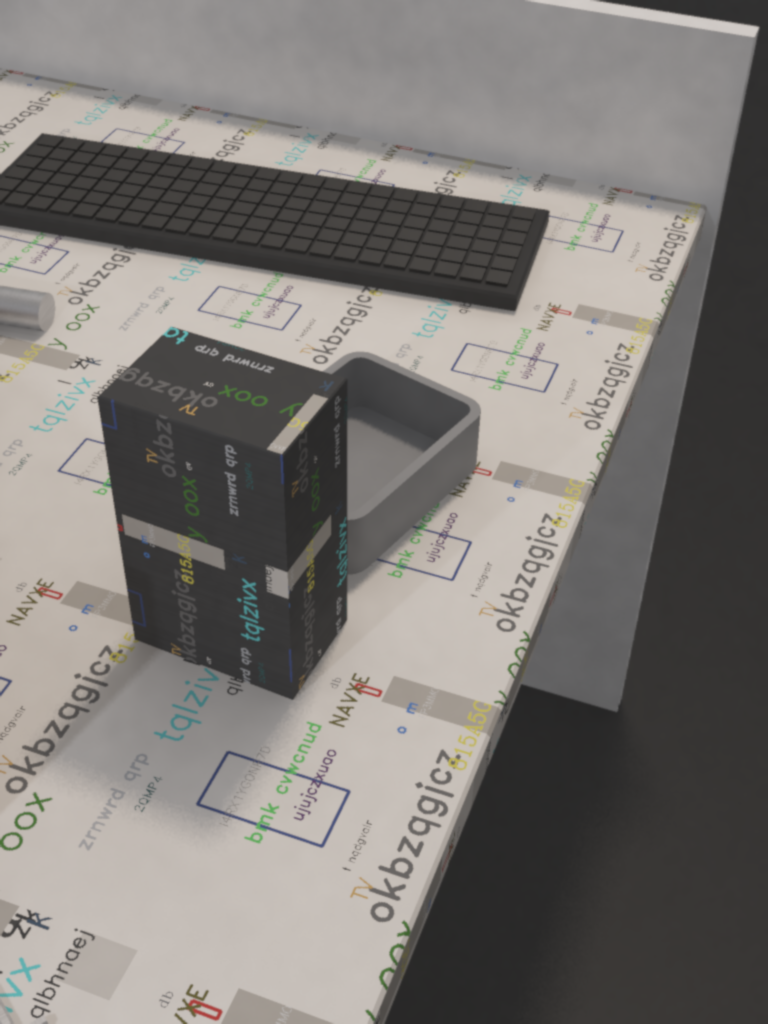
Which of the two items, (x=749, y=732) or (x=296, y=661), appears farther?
(x=749, y=732)

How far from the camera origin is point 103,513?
81.4 centimetres

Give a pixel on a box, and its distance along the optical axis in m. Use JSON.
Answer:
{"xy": [231, 506], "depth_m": 0.634}

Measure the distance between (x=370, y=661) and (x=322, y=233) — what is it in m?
0.41

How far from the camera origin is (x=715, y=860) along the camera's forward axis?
4.522 feet

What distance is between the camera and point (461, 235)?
1027mm

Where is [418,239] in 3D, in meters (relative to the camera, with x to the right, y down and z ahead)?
(0.026, -0.204, 1.021)

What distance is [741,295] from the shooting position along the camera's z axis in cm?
215.4

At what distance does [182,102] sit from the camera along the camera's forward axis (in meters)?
1.22

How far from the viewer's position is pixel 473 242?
1.02 meters

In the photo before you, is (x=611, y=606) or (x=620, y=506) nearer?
(x=620, y=506)

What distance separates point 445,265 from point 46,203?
0.32m

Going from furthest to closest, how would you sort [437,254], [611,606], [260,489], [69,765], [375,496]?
[611,606] → [437,254] → [375,496] → [69,765] → [260,489]

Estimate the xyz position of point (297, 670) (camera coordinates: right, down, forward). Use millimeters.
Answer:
(-44, 82, 701)

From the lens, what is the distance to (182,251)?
1.02 m

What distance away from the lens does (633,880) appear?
4.460 ft

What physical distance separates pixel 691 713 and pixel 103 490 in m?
0.89

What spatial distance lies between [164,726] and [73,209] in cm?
50.8
